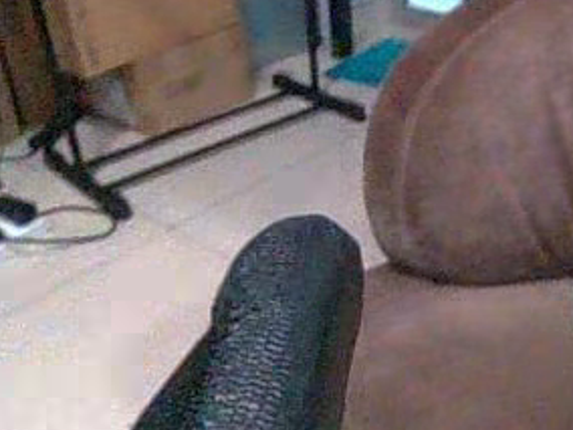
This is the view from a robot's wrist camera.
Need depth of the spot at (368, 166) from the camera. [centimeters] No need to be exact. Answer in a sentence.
From where the picture was taken, the spot at (368, 166) is about 84 cm away.
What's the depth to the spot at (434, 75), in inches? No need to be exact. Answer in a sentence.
From the lens, the spot at (434, 75) is about 31 in away.
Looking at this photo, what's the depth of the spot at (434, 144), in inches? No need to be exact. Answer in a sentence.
The distance between the lens and the spot at (434, 144) is 31 in.
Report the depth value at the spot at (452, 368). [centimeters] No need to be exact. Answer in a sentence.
From the lens, the spot at (452, 368) is about 70 cm away.
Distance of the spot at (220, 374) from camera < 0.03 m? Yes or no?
no
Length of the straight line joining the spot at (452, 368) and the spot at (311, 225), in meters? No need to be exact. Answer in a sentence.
Measured in 3D, the distance from the spot at (452, 368) to the spot at (311, 225) is 0.63 m.
